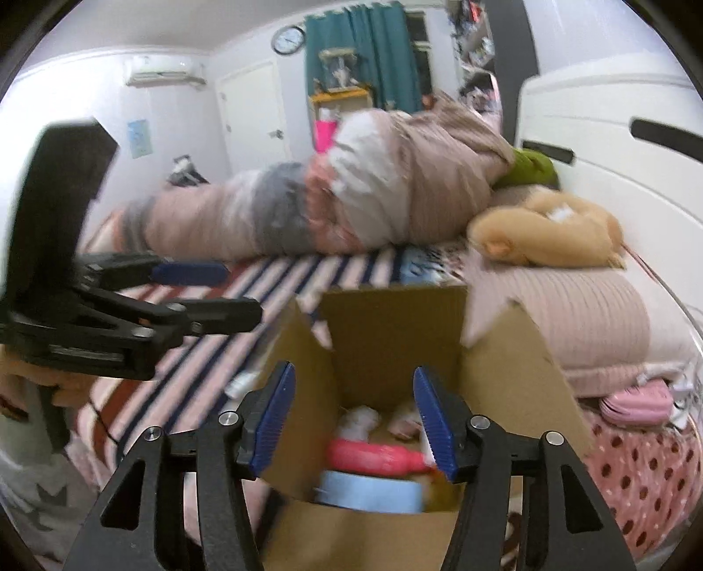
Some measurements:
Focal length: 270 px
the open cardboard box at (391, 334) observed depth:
0.240 metres
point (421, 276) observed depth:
0.567 metres
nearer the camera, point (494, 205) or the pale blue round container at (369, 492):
the pale blue round container at (369, 492)
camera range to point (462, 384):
0.228 metres
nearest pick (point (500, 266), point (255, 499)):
point (255, 499)
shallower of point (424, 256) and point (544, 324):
point (544, 324)
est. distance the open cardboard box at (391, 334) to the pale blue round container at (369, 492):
0.137 metres
